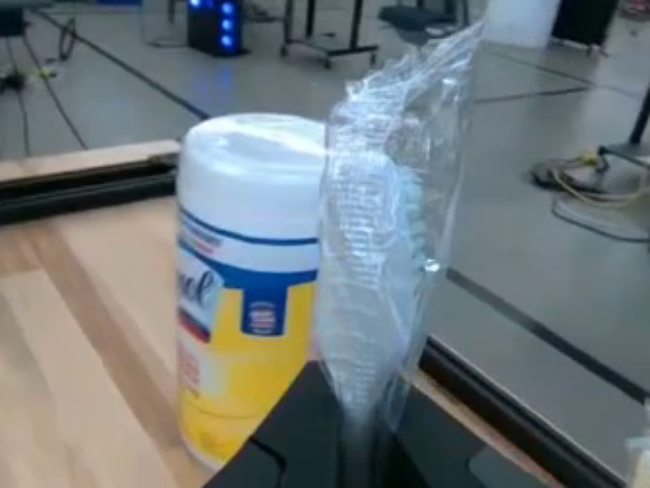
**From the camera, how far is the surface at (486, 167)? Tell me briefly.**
Estimated at 3.58 metres.

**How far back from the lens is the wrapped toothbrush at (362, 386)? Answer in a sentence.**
It's about 0.09 metres away.

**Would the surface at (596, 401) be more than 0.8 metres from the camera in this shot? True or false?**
true

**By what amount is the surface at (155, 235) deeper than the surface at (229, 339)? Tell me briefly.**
About 0.33 metres further away.

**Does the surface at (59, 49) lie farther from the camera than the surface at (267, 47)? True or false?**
false

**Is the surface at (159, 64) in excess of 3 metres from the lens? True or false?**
true

